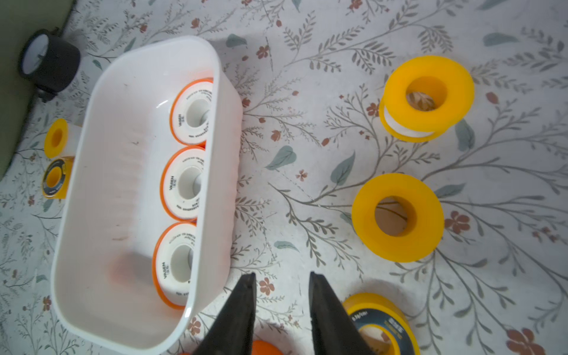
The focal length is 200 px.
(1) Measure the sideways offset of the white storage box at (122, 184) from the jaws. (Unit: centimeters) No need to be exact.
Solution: 19 left
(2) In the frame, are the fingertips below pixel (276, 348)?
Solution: no
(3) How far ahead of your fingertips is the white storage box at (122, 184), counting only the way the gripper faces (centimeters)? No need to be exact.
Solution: 14
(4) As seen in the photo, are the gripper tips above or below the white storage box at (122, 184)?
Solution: below
